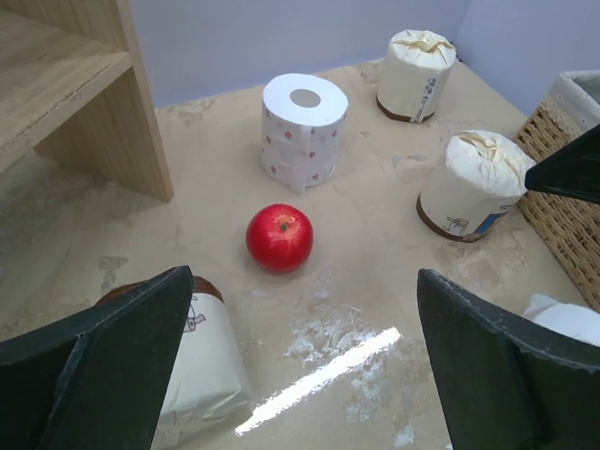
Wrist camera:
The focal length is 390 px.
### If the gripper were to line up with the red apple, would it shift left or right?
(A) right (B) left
(B)

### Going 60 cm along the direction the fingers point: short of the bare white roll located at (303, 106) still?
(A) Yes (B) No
(B)

